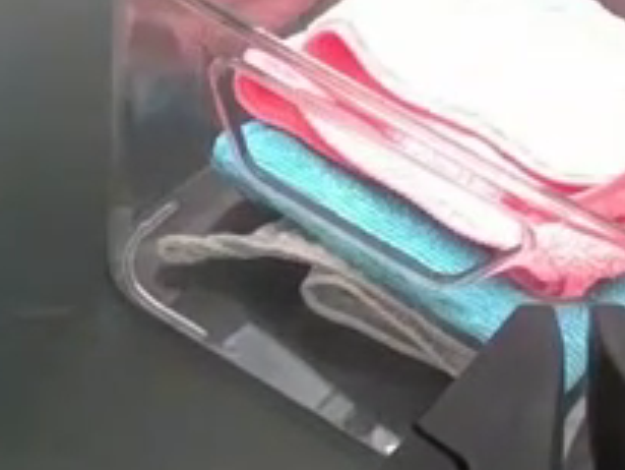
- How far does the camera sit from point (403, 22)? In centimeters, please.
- Roughly 32.9 centimeters from the viewpoint.
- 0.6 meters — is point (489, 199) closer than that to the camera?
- yes
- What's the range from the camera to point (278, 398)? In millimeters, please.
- Looks like 280 millimeters.
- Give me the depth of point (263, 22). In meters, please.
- Maybe 0.338 meters.
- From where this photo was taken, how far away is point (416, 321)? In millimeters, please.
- I'd say 286 millimeters.
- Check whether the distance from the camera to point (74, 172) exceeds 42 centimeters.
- no
